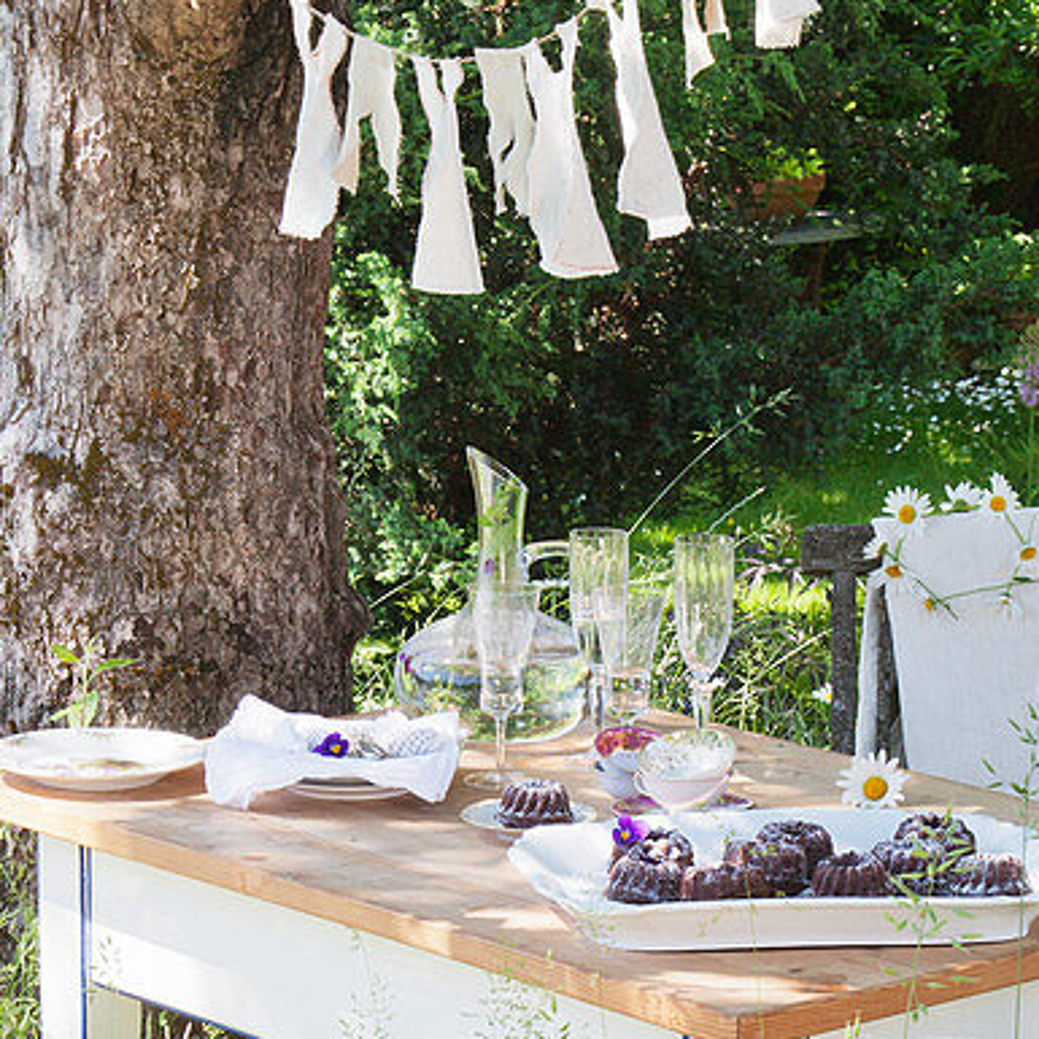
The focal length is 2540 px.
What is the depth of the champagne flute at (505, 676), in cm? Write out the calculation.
Opposite edges: (505, 571), (505, 778)
Physical span: about 24.4 cm
Span in the image = 778 - 571 = 207 px
Distance from the camera = focal length * physical span / span in the image = 2540 * 24.4 / 207 = 299.4 cm
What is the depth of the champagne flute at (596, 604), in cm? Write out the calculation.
Opposite edges: (598, 528), (598, 725)
Physical span: about 22.8 cm
Span in the image = 725 - 528 = 197 px
Distance from the camera = focal length * physical span / span in the image = 2540 * 22.8 / 197 = 294.0 cm
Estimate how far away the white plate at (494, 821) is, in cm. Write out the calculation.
Opposite edges: (461, 815), (596, 822)
Physical span: about 15.0 cm
Span in the image = sqrt((596 - 461)^2 + (822 - 815)^2) = 135 px
Distance from the camera = focal length * physical span / span in the image = 2540 * 15.0 / 135 = 282.2 cm
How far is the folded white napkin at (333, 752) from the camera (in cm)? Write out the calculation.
Opposite edges: (205, 749), (457, 768)
Physical span: about 29.5 cm
Span in the image = sqrt((457 - 205)^2 + (768 - 749)^2) = 253 px
Distance from the camera = focal length * physical span / span in the image = 2540 * 29.5 / 253 = 296.2 cm
